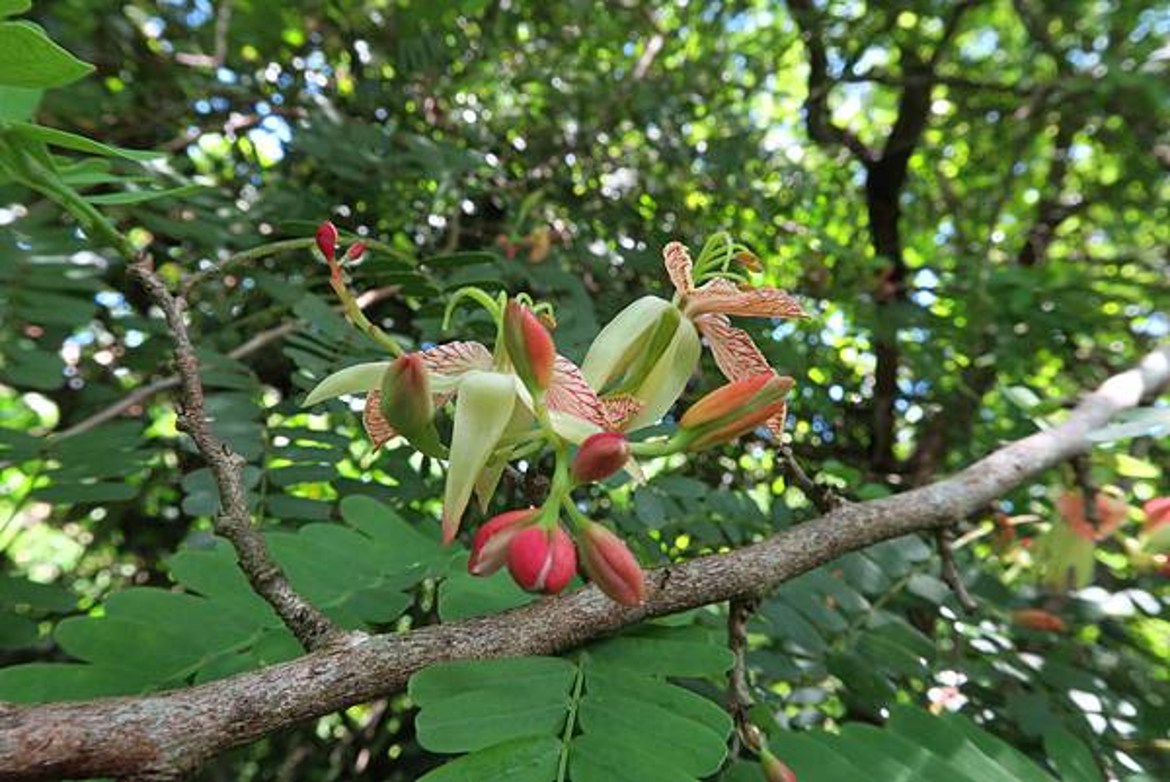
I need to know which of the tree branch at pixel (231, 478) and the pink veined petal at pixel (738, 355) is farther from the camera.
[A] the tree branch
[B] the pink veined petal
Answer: B
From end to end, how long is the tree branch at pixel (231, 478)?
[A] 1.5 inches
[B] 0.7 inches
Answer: A
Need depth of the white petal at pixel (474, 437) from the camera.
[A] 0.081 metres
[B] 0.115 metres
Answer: B
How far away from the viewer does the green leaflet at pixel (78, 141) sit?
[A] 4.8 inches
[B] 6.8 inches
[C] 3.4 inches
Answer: A
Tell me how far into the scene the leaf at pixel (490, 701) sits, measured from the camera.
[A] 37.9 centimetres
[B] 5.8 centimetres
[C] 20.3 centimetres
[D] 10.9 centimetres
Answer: D
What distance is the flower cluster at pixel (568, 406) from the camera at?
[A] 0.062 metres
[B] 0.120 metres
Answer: B
